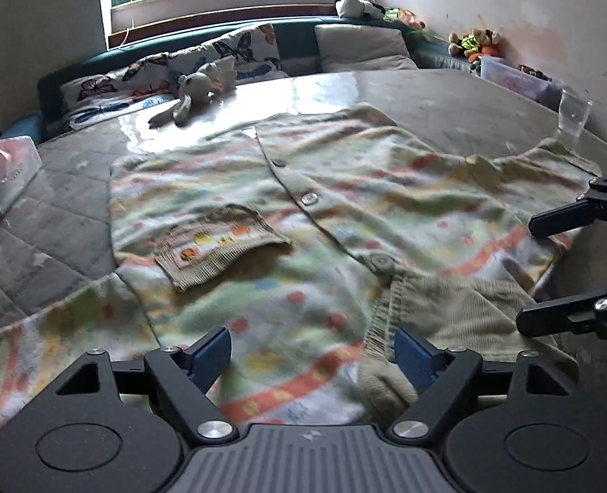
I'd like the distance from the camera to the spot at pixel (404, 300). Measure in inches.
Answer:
7.0 in
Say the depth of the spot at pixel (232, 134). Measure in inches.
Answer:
14.6 in
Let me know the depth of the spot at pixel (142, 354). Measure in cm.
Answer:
15.6 cm
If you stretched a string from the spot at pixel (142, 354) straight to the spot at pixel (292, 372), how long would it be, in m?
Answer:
0.080 m
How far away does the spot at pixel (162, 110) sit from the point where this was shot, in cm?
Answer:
47.6 cm
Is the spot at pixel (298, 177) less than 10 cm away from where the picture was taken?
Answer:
Nope
